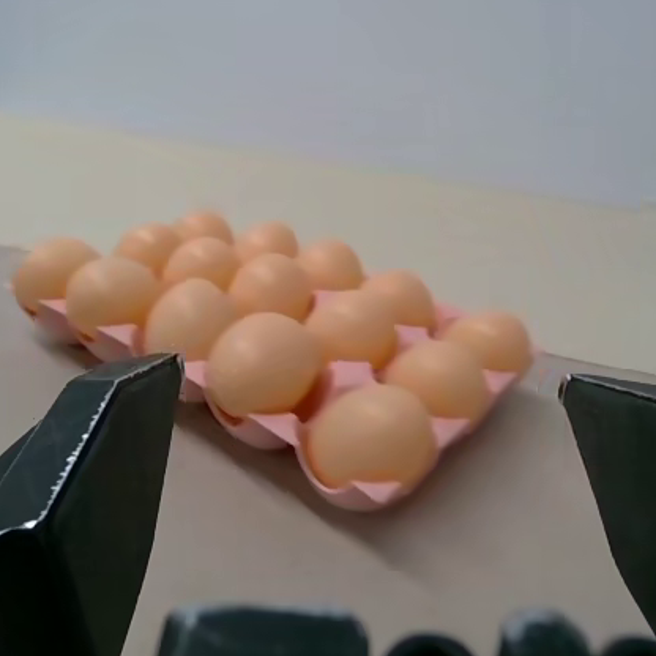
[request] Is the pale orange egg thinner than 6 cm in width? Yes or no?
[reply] Yes
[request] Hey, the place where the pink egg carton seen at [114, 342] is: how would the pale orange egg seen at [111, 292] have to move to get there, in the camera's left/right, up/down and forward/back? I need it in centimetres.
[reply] 0.3 cm right, 2.2 cm down and 0.4 cm back
